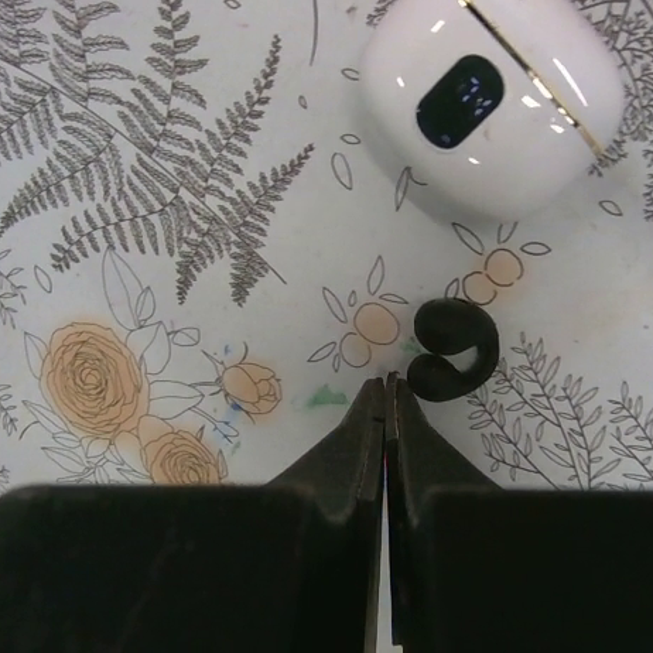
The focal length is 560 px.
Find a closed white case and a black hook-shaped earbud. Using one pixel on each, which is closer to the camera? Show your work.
Closed white case: pixel (498, 93), depth ≈ 10.8 cm
Black hook-shaped earbud: pixel (451, 348), depth ≈ 14.3 cm
Compare the depths: 10.8 < 14.3
Closer to the camera: closed white case
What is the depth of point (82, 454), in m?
0.186
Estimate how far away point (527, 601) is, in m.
0.031
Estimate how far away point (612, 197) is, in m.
0.129
